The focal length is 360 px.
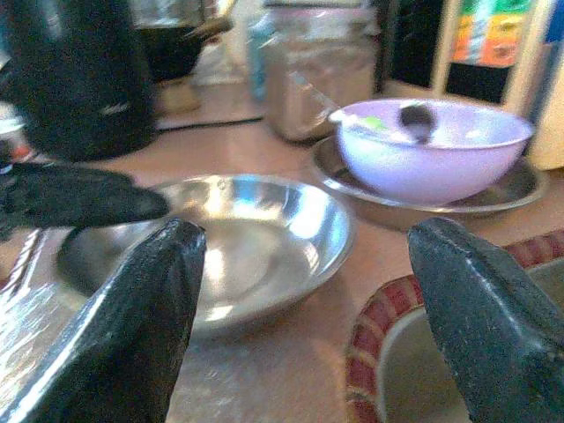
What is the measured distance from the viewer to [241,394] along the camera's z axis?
0.144m

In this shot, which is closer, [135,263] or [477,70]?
[135,263]

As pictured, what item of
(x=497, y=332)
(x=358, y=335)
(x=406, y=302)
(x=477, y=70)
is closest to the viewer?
(x=497, y=332)

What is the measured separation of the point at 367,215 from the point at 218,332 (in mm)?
140

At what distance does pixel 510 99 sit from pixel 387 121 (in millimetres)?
99

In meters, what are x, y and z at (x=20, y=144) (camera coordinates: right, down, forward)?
(-0.283, -0.068, 0.383)

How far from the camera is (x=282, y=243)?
0.749 feet

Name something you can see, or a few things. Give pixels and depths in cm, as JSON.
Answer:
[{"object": "plate", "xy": [256, 233], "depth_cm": 23.8}]

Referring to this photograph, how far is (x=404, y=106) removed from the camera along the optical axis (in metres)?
0.331

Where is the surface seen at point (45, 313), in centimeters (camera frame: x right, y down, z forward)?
(-12.6, 5.7, 18.9)

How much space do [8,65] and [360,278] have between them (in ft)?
1.249

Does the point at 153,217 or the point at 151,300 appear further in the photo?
the point at 153,217

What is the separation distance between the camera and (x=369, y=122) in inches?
12.56

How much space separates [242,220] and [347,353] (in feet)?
0.384

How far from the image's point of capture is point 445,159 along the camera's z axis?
0.733ft

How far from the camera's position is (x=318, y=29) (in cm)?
35.1

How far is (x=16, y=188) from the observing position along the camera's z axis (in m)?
0.177

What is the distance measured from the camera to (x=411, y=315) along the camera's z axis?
0.198 m
